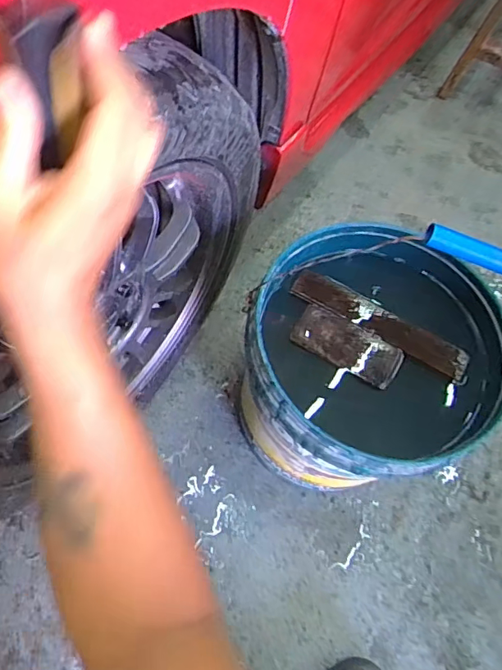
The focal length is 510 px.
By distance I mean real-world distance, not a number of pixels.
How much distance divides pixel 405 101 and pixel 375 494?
104.0 cm

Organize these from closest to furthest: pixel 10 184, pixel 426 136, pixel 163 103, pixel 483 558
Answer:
pixel 10 184 < pixel 163 103 < pixel 483 558 < pixel 426 136

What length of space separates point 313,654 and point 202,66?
759mm

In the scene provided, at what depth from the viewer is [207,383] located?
0.891m

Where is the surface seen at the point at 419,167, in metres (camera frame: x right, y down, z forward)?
(0.398, -0.402, 1.260)

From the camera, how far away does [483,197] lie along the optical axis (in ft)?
4.285

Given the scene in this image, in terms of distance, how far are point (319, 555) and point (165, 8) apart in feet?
2.427

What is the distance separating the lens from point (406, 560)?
2.660ft

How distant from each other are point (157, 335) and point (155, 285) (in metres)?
0.169

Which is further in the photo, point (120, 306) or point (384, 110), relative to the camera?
point (384, 110)

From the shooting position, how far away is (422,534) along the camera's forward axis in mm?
833

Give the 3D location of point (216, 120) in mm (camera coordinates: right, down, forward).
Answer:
(-34, -203, 478)

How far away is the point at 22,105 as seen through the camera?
24.3 centimetres

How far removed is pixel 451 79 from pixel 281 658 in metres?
1.402

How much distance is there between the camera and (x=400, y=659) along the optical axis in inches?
29.58

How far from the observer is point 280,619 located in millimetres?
748

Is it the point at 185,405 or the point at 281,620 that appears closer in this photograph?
the point at 281,620

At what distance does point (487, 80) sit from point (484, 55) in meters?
0.122

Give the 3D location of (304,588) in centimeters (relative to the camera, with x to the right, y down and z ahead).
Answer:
(7.7, 37.6, 77.4)

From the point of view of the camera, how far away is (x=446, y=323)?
76.7 centimetres

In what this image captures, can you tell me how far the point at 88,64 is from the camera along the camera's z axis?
0.242m

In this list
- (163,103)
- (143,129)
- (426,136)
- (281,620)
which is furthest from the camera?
(426,136)

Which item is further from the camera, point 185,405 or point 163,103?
point 185,405
